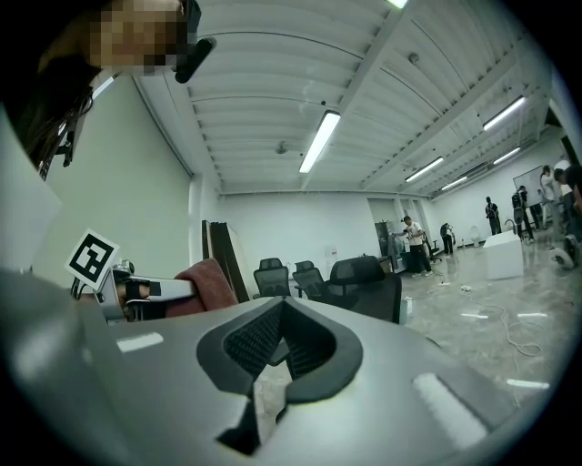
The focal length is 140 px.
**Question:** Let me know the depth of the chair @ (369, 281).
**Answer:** around 0.78 m

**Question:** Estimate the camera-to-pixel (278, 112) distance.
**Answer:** around 1.52 m

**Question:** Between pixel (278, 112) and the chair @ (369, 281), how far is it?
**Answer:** around 2.15 m

